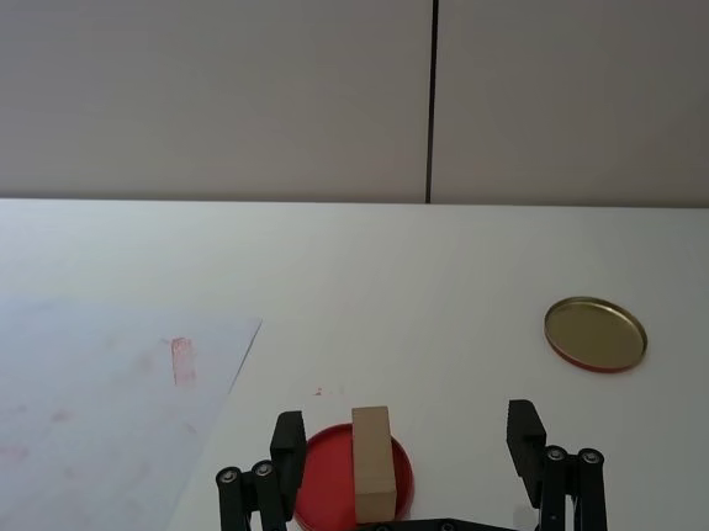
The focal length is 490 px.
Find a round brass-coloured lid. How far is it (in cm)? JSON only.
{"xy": [596, 334], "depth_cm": 32.9}
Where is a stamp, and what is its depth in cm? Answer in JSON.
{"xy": [374, 463], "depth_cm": 21.8}
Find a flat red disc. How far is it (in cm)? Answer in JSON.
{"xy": [324, 492], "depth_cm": 24.7}
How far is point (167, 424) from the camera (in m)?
0.283
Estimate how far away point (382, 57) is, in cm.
37.2
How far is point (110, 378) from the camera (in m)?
0.308
